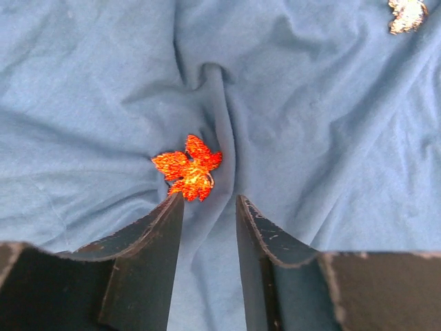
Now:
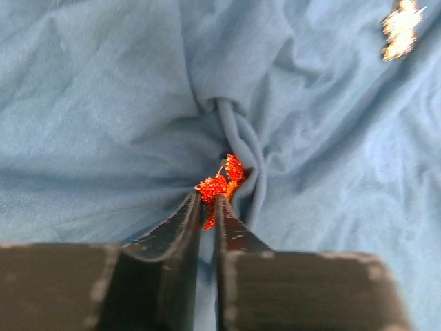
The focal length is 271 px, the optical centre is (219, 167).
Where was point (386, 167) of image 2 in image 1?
[385, 140]
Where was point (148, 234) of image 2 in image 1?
on the gripper
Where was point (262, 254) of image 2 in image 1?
on the gripper
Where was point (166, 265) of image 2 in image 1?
on the gripper
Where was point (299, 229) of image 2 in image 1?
[293, 193]
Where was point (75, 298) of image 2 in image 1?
on the gripper
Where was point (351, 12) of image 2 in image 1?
out of view
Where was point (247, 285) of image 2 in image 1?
on the gripper
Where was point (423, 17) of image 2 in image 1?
out of view
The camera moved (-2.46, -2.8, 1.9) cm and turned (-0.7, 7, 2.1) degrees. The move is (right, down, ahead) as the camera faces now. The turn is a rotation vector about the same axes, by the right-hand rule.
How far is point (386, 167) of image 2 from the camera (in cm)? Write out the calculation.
In image 1: (385, 140)
Lens distortion: small
Without the rotation = (385, 140) rotated by (0.7, -7, -2.1) degrees = (342, 133)
Parallax in x = 342 - 386 = -44 px
Pixels from centre = 342 - 219 = 123 px
Depth = (focal length * move right - pixels from centre * move ahead) / parallax = (271 * (-2.46) - 123 * 1.9) / (-44) = (-666.66 - 233.7) / (-44) = -900.36 / (-44) = 20.5 cm
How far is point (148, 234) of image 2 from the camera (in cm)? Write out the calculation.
In image 1: it moves with the camera, so can't triangulate
Estimated depth: about 8.8 cm
